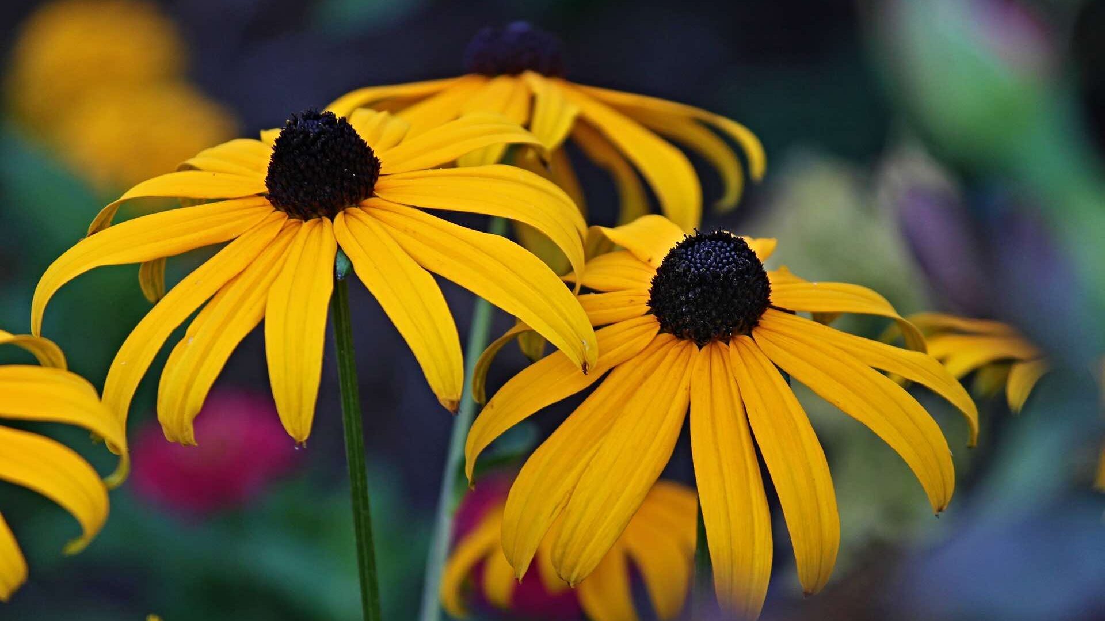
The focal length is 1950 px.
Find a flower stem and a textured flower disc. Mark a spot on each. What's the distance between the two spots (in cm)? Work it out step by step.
Flower stem: pixel (456, 453), depth ≈ 27.7 cm
Textured flower disc: pixel (709, 289), depth ≈ 24.3 cm
Difference in the image plane ≈ 4.0 cm
Depth difference = 27.7 − 24.3 = 3.4 cm
Straight-line distance = √(difference in the image plane² + depth difference²) = √(4.0² + 3.4²) = 5.2 cm
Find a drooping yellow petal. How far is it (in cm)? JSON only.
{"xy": [728, 485], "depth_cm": 22.7}
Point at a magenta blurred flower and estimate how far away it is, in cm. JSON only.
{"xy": [214, 456], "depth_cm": 42.0}
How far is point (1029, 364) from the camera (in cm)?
25.6
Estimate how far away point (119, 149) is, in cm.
55.0
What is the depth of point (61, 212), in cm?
49.3
